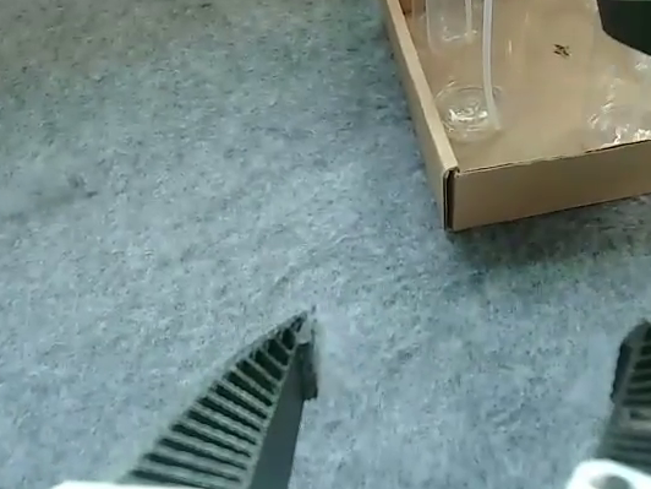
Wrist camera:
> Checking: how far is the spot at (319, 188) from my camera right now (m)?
The spot at (319, 188) sits about 0.256 meters away.
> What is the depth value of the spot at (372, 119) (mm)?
It's 273 millimeters away.
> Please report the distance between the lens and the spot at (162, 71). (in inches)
12.6 inches, roughly.
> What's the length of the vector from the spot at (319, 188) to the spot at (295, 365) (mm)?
The distance is about 152 millimeters.
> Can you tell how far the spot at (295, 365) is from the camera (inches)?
About 4.4 inches from the camera.
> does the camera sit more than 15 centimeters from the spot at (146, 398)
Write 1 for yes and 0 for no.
1
